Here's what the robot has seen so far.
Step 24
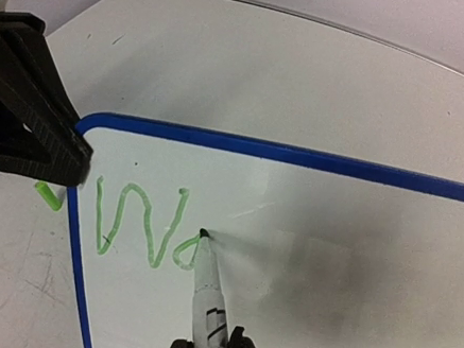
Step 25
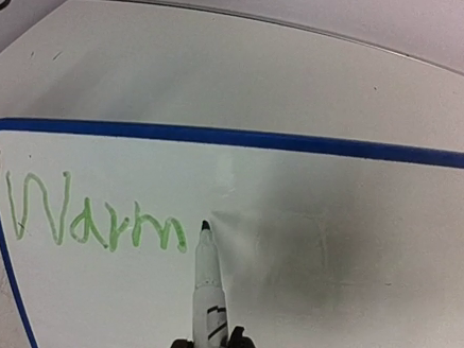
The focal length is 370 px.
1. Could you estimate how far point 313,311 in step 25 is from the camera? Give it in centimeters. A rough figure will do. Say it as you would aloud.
Sixteen centimetres.
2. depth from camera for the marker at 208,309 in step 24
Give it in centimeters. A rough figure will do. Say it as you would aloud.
Ten centimetres.
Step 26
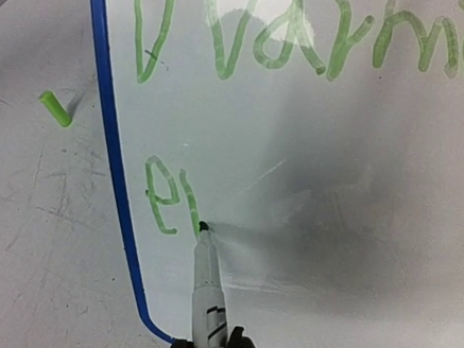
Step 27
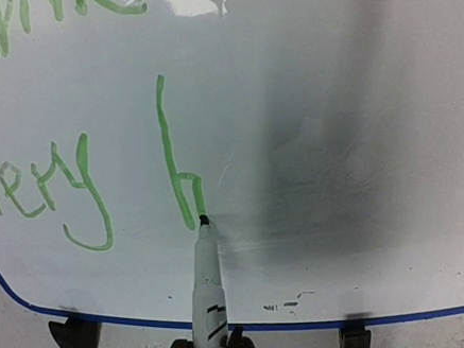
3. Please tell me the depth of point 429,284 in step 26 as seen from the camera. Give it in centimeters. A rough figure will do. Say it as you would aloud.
Thirteen centimetres.
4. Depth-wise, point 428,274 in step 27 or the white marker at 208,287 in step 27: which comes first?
The white marker at 208,287 in step 27.
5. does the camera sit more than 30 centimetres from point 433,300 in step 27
No.
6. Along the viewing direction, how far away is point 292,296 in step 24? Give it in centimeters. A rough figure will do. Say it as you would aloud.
Fourteen centimetres.
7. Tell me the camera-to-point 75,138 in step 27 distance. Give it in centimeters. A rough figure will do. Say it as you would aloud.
Twelve centimetres.
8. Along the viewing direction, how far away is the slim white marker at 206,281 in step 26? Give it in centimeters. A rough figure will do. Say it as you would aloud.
Eleven centimetres.
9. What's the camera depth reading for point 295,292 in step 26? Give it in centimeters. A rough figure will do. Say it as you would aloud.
Fifteen centimetres.
